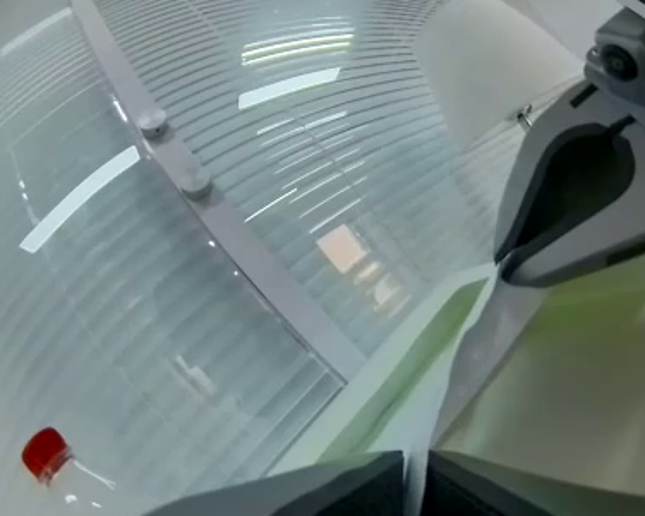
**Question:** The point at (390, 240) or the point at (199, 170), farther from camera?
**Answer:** point at (390, 240)

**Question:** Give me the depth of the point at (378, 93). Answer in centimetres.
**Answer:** 40.9

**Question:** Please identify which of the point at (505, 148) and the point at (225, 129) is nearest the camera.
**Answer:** point at (225, 129)

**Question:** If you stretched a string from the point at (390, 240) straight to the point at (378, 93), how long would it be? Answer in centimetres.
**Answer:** 26.1

